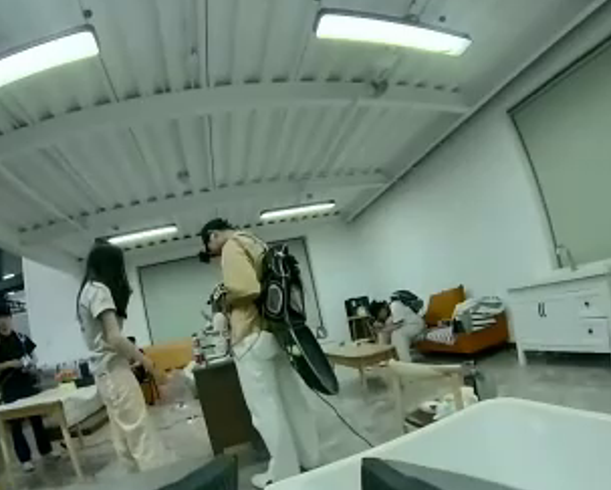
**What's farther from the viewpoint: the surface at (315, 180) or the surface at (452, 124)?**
surface at (315, 180)

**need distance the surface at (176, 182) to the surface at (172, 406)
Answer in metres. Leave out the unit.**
3.27

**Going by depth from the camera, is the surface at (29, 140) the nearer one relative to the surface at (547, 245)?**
Yes.

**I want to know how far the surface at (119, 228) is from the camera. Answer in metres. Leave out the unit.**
4.11

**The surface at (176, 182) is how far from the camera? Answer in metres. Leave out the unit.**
3.75

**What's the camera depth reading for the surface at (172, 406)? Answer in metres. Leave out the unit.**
3.96

